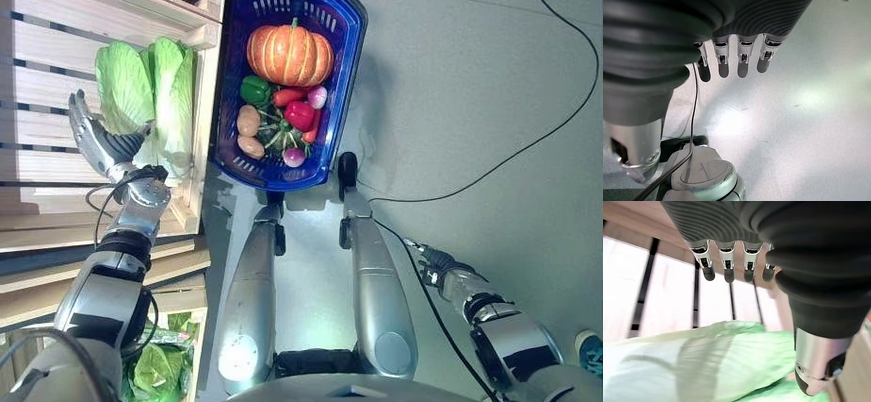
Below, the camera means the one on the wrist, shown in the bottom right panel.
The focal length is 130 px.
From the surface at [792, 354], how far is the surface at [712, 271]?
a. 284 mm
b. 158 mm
b
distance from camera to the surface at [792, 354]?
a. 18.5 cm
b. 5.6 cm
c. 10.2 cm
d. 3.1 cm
a
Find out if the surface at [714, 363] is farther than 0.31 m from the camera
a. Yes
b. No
b
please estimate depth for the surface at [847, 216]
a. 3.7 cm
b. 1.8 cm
a
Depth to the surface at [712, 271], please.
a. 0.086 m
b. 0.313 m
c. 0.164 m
c
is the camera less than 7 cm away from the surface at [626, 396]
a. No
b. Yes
a
